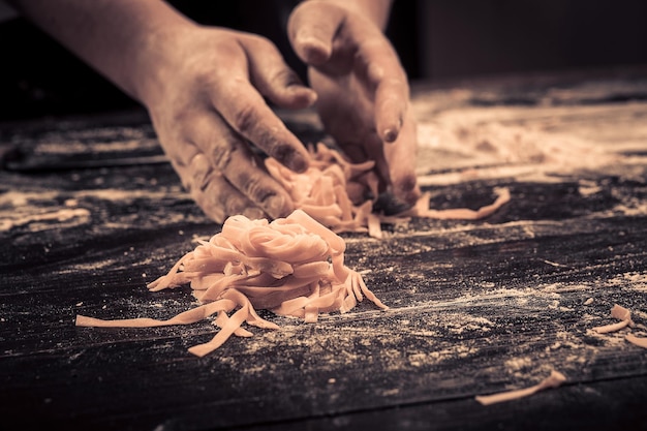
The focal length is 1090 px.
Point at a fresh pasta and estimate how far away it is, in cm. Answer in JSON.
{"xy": [259, 278], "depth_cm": 67.8}
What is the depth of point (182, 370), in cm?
60.2
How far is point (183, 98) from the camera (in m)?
0.840
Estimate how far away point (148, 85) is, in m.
0.894
